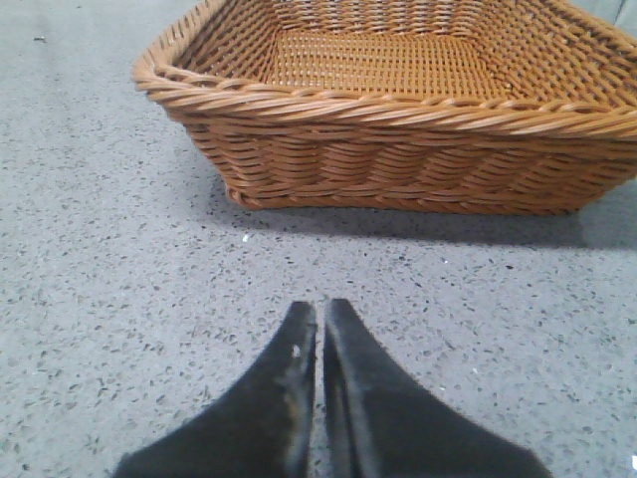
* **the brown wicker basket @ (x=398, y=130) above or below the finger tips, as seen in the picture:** Above
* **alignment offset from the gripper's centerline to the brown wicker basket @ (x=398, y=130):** Right 31 mm / up 38 mm
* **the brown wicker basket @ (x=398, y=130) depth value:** 184 mm
